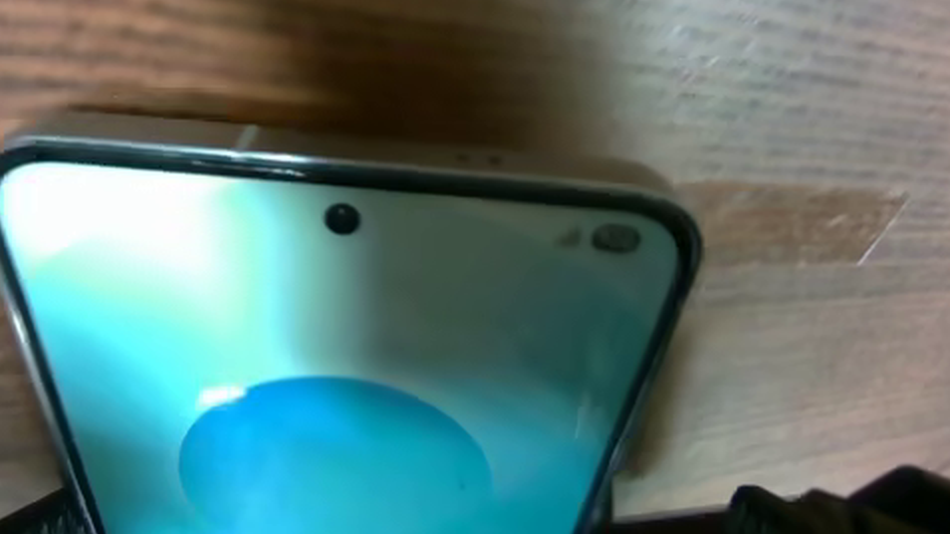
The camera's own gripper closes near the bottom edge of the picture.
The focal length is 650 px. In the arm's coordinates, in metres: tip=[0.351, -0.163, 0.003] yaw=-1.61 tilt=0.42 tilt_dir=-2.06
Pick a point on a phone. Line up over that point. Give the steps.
Phone: at (345, 327)
Going straight down, the gripper lands at: (412, 517)
Offset right in the image ~ -0.008 m
Offset up in the image ~ 0.039 m
Image right, in the arm's axes = (cos(yaw), sin(yaw)) = (cos(-1.61), sin(-1.61)) = (-0.039, -0.999)
Image up, in the arm's axes = (-sin(yaw), cos(yaw)) = (0.999, -0.039)
Move = offset right * image right + offset up * image up = -0.008 * (-0.039, -0.999) + 0.039 * (0.999, -0.039) = (0.039, 0.006) m
New position = tip + move = (0.351, -0.163) + (0.039, 0.006) = (0.390, -0.157) m
Distance to move = sqrt(0.039**2 + 0.006**2) = 0.039 m
Lined up already (within 0.02 m)? 0.039 >= 0.02, so no
